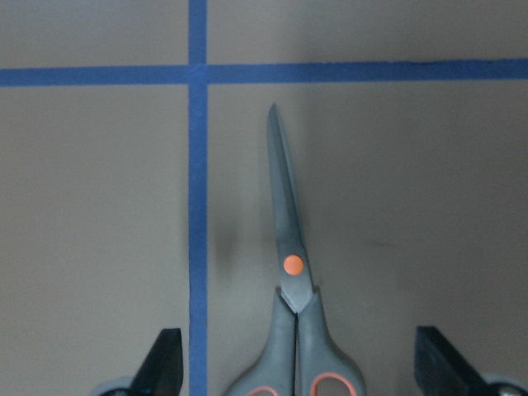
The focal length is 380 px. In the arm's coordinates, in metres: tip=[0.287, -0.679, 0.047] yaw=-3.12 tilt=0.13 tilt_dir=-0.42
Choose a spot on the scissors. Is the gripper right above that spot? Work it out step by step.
Scissors: pixel (290, 273)
Going straight down, the gripper lands at: (298, 308)
Error right in the image ≈ -0.004 m
Error up in the image ≈ 0.018 m
Image right, in the arm's axes = (cos(yaw), sin(yaw)) = (cos(-3.12), sin(-3.12)) = (-1.000, -0.022)
Image up, in the arm's axes = (-sin(yaw), cos(yaw)) = (0.022, -1.000)
Move = error right × image right + error up × image up = -0.004 × (-1.000, -0.022) + 0.018 × (0.022, -1.000) = (0.004, -0.018) m
New position = tip + move = (0.287, -0.679) + (0.004, -0.018) = (0.291, -0.697) m
Length of the move = √(0.004² + (-0.018)²) = 0.018 m
Lined up (within 0.02 m)? 0.018 < 0.02, so yes
